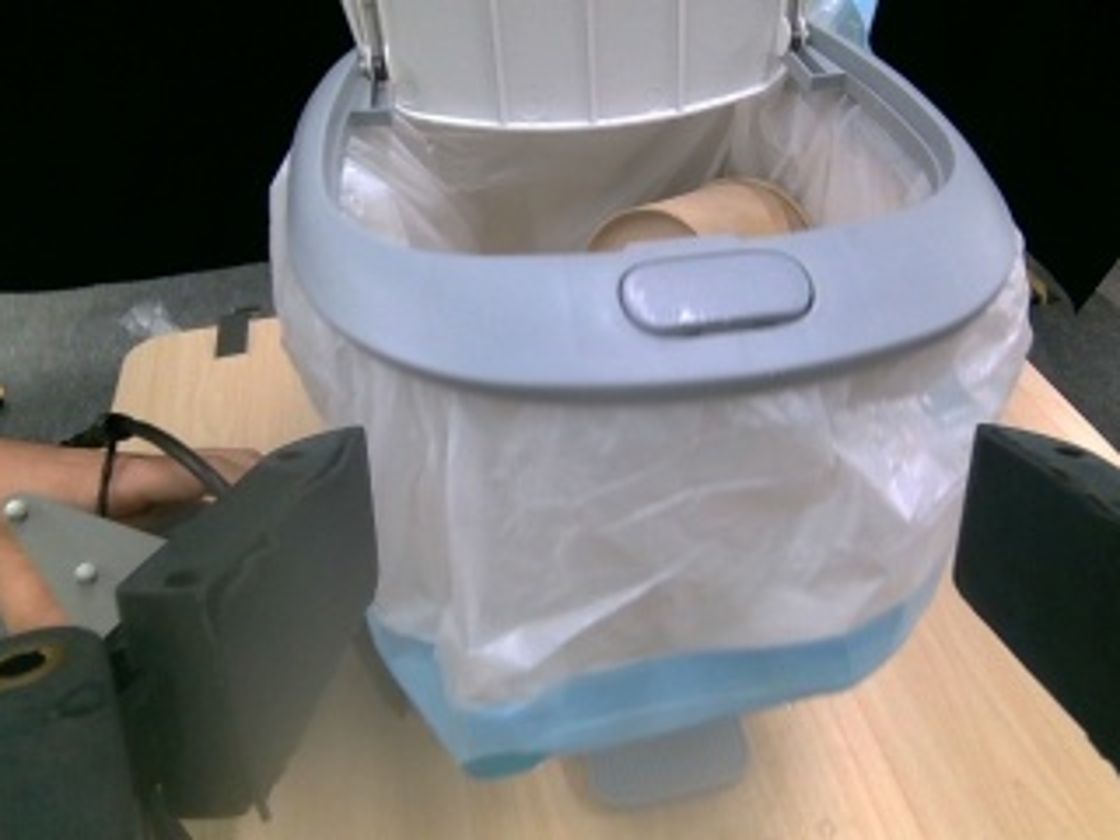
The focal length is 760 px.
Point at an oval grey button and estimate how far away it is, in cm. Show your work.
Position in the image: (719, 292)
Opposite edges: (621, 300), (809, 286)
Size in pixels = √((809 - 621)² + (300 - 286)²) = 189 px
Real size ≈ 4.0 cm
Distance = focal length × real size / size in pixels = 760 × 4.0 / 189 = 16.1 cm
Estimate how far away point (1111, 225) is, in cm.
126.3
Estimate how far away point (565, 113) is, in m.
0.276
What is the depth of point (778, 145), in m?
0.282
